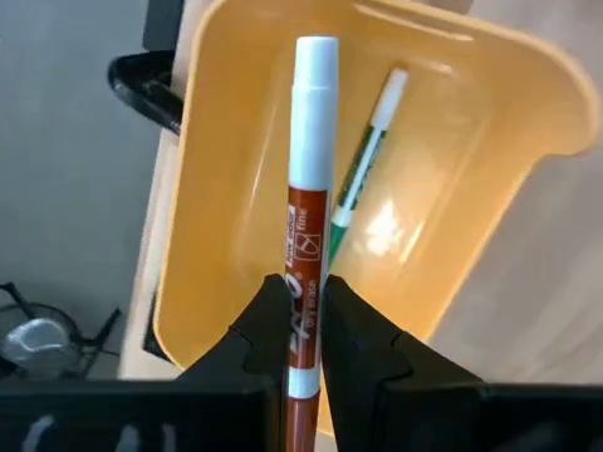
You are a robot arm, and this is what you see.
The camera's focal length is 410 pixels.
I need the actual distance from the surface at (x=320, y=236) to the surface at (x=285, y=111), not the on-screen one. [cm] 15.3 cm
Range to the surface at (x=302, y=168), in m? 0.090 m
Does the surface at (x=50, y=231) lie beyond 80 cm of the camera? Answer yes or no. yes
